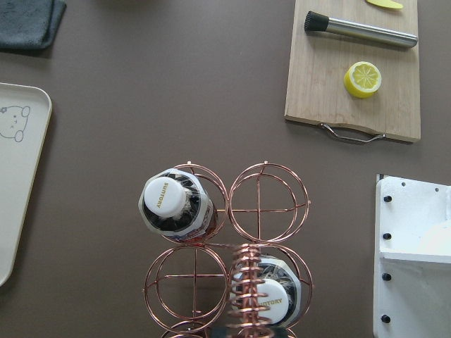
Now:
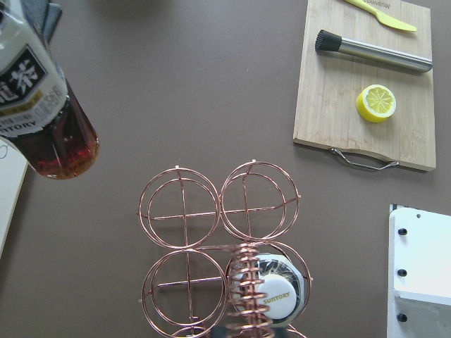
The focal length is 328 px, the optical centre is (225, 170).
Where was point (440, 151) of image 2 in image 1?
[425, 123]
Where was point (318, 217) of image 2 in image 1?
[308, 187]
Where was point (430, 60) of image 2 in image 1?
[415, 36]
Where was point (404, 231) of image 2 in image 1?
[389, 198]
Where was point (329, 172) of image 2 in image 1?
[319, 146]
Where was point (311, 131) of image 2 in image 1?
[301, 108]
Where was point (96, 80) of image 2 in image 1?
[99, 68]
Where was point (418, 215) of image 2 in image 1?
[403, 184]
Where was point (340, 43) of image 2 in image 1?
[327, 23]
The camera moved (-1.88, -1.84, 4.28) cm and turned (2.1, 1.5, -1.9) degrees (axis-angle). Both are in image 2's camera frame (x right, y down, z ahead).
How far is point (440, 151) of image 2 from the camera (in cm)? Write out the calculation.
Match in image 1: (425, 123)
Lens distortion: small
Without the rotation = (425, 123) rotated by (-2.1, -1.5, 1.9) degrees = (414, 142)
Parallax in x = 414 - 440 = -26 px
Pixels from centre = 414 - 225 = 189 px
Depth = (focal length · move right - pixels from centre · move ahead) / parallax = (328 · (-1.88) - 189 · 4.28) / (-26) = (-616.64 - 808.92) / (-26) = -1425.56 / (-26) = 54.8 cm
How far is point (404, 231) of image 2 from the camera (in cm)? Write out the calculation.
Match in image 1: (389, 198)
Lens distortion: small
Without the rotation = (389, 198) rotated by (-2.1, -1.5, 1.9) degrees = (378, 215)
Parallax in x = 378 - 404 = -26 px
Pixels from centre = 378 - 225 = 153 px
Depth = (focal length · move right - pixels from centre · move ahead) / parallax = (328 · (-1.88) - 153 · 4.28) / (-26) = (-616.64 - 654.84) / (-26) = -1271.48 / (-26) = 48.9 cm
